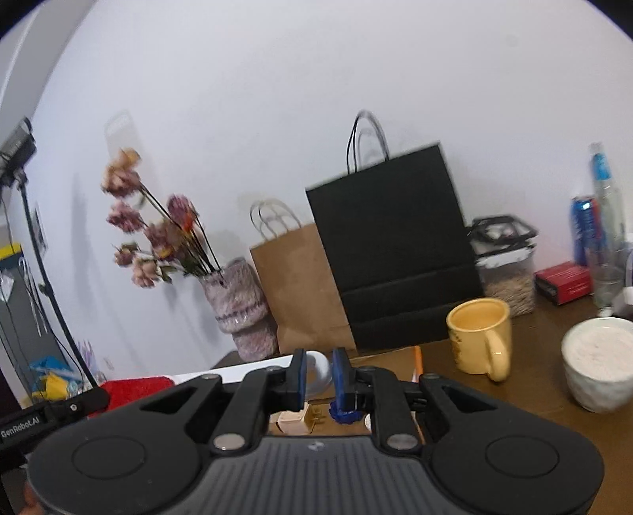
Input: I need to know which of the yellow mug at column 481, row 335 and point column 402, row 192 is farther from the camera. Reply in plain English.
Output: I'd go with point column 402, row 192.
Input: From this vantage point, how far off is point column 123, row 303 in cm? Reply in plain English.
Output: The depth is 106.9 centimeters.
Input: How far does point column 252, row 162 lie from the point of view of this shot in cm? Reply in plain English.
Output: I'd estimate 63.5 centimeters.
